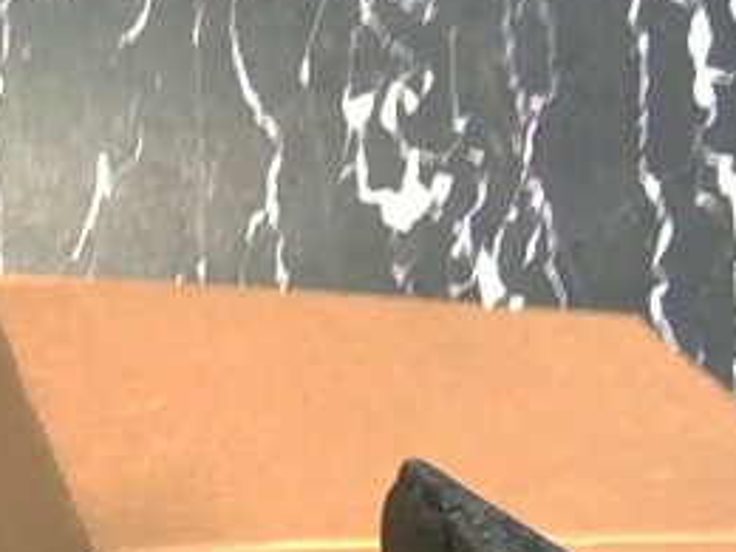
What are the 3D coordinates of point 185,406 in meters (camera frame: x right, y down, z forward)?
(-0.034, 0.024, 0.226)

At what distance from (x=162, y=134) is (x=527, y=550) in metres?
0.227

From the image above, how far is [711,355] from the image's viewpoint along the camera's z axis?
1.370 feet

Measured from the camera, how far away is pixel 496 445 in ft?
0.797

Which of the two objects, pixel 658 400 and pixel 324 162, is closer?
pixel 658 400

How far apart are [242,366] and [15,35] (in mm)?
114

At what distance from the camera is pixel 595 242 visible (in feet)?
1.294

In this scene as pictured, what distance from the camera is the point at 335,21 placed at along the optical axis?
35.0 cm

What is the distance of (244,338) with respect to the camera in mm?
262

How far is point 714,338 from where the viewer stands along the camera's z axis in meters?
0.418

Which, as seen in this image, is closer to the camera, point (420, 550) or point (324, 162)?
point (420, 550)

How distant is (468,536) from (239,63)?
0.771 feet

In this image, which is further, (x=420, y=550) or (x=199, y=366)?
(x=199, y=366)

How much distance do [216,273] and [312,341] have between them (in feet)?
0.222

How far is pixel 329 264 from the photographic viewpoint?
34.6 centimetres

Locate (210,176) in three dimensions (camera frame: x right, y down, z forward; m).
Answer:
(-0.043, -0.026, 0.328)

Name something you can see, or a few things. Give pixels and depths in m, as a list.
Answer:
- box (307,462): 0.216 m

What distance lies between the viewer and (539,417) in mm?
261
